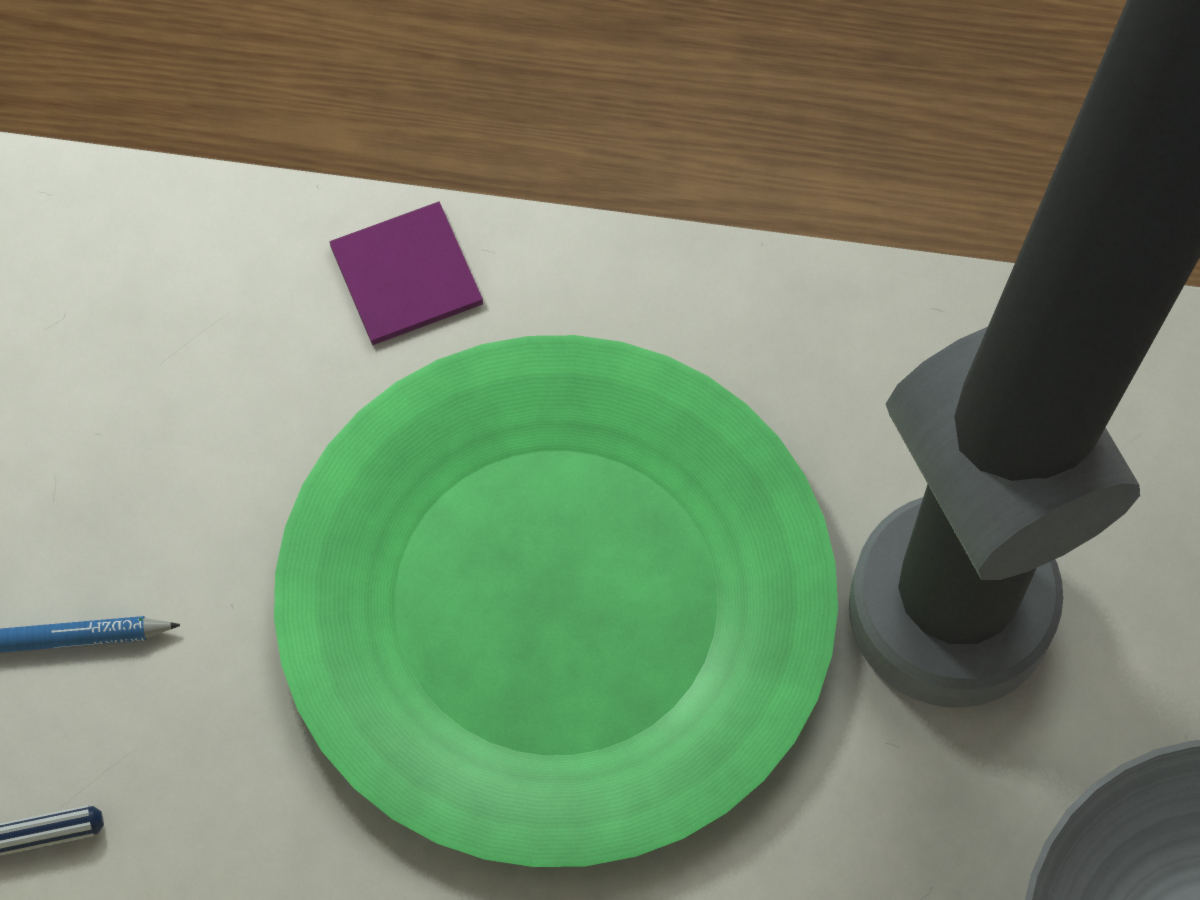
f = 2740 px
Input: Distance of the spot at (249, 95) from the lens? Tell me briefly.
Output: 2.15 m.
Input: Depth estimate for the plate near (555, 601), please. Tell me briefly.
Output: It's 1.29 m away.
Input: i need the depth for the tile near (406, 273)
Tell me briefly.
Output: It's roughly 1.35 m from the lens.
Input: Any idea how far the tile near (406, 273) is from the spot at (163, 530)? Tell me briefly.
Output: I get 0.17 m.
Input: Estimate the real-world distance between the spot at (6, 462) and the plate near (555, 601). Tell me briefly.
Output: Roughly 0.27 m.
